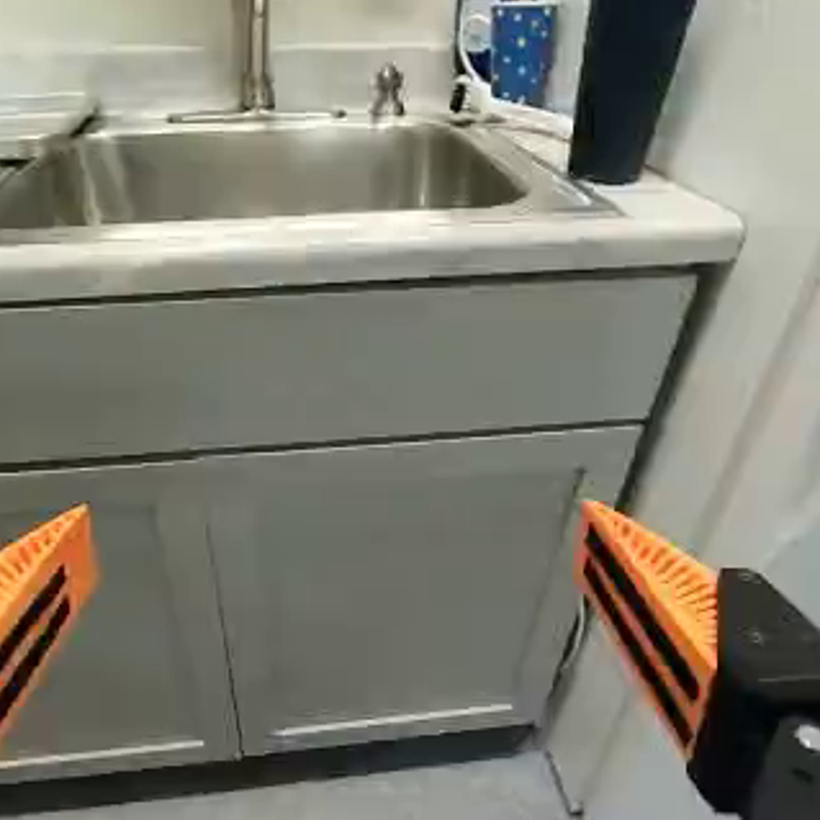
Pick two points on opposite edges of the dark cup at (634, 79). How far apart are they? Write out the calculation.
Real span ≈ 7.6 cm
Opposite edges: (582, 72), (668, 85)
Span in the image = √((668 - 582)² + (85 - 72)²) = 87 px
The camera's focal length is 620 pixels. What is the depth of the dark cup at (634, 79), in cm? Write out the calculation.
Distance = focal length · real span / span in the image = 620 · 7.6 / 87 = 54.2 cm
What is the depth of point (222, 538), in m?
0.644
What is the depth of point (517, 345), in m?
0.552
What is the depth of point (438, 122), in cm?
87.7
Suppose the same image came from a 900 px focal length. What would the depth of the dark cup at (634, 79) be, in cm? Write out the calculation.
Distance = focal length · real span / span in the image = 900 · 7.6 / 87 = 78.6 cm
